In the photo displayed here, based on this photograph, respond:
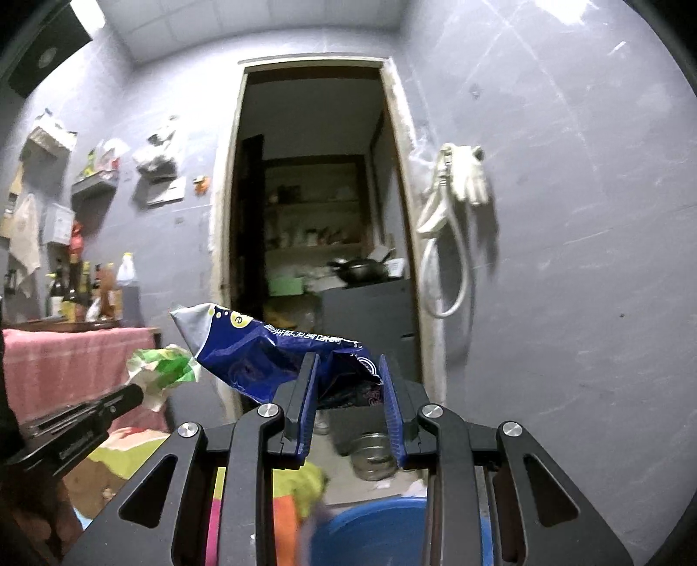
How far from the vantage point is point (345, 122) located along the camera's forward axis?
1720mm

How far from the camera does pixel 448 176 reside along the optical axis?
731mm

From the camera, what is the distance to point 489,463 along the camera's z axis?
6.1cm

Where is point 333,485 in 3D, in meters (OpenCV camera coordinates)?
(-0.052, 0.843, 0.932)

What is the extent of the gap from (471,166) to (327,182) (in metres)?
1.769

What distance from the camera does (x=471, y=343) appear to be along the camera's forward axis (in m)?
0.834

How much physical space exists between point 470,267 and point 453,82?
674 mm

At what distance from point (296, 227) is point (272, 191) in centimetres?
40.4

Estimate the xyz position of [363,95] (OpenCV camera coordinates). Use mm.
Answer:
(120, -1266, 1406)

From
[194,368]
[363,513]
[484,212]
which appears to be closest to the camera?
[194,368]

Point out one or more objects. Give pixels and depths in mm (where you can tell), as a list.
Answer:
- blue basin [374,531]
- metal bowl [370,453]: 1016 mm
- blue snack bag [270,348]: 143 mm

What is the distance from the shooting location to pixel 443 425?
7.3 centimetres

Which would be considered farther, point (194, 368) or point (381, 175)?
point (381, 175)

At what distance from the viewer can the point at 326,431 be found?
1.435 m

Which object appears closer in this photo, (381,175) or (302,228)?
(381,175)

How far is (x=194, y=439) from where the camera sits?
0.062m

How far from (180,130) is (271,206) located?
1.320m

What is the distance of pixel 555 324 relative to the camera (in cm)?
45.5
